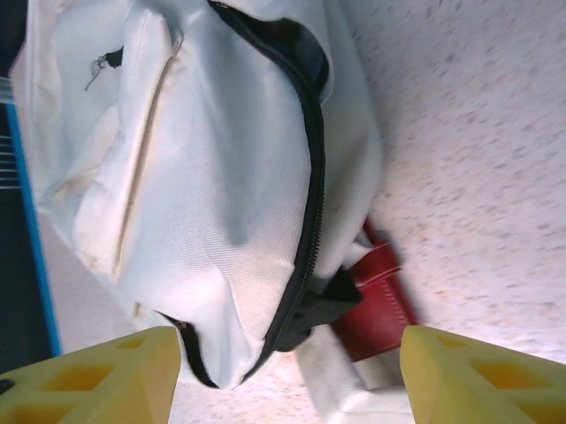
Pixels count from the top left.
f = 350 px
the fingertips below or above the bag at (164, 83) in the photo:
below
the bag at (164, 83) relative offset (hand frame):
left 8.0 centimeters, up 5.0 centimeters, forward 17.0 centimeters
